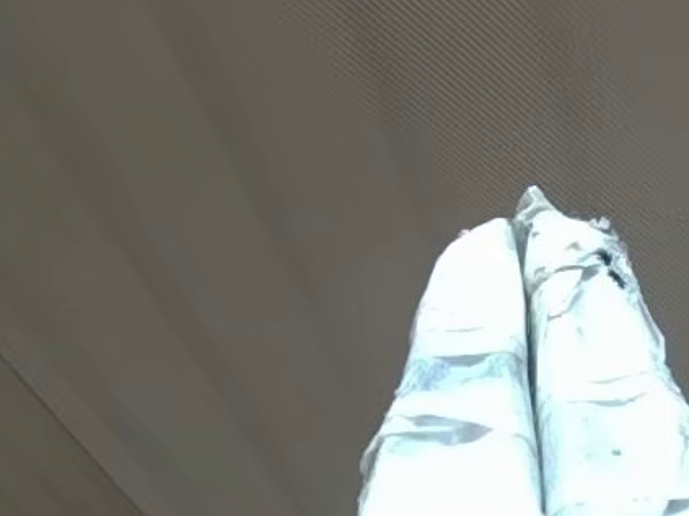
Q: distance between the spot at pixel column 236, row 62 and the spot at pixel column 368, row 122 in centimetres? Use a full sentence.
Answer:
The Euclidean distance from the spot at pixel column 236, row 62 to the spot at pixel column 368, row 122 measures 5.0 cm.
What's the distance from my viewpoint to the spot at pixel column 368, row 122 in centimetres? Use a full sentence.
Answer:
The distance between the lens and the spot at pixel column 368, row 122 is 37.8 cm.
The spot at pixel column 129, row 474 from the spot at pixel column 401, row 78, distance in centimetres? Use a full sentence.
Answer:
The distance from the spot at pixel column 129, row 474 to the spot at pixel column 401, row 78 is 37.0 cm.
